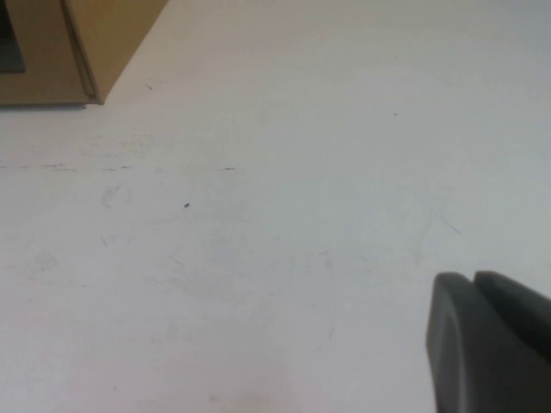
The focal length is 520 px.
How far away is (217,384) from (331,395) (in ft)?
0.183

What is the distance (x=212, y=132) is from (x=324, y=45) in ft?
0.635

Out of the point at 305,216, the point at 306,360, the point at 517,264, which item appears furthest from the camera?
the point at 305,216

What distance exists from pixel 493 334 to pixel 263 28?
57.7 centimetres

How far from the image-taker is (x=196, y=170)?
0.395 meters

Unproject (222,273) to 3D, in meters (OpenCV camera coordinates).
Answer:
(-0.028, 0.037, 0.312)

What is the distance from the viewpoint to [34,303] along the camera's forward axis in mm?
305

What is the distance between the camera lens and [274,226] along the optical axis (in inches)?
13.41

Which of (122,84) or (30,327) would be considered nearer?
(30,327)

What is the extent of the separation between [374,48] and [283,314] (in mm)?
353

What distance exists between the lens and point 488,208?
0.340 metres

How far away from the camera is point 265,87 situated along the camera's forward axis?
49.0 centimetres

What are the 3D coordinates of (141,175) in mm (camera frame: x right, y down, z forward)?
(-96, -28, 396)

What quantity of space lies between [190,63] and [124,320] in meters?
0.331

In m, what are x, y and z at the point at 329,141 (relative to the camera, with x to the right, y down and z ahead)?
(0.048, -0.056, 0.413)

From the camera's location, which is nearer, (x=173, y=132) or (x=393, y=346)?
(x=393, y=346)

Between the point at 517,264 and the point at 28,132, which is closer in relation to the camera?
the point at 517,264

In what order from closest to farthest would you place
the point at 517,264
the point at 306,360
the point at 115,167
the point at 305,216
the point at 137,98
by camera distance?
the point at 306,360 < the point at 517,264 < the point at 305,216 < the point at 115,167 < the point at 137,98

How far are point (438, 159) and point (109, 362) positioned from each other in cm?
26.3

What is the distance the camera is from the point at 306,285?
0.300m

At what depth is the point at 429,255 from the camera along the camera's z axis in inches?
12.27

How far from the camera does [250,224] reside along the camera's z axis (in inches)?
13.53

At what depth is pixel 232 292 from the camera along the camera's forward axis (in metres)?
0.299
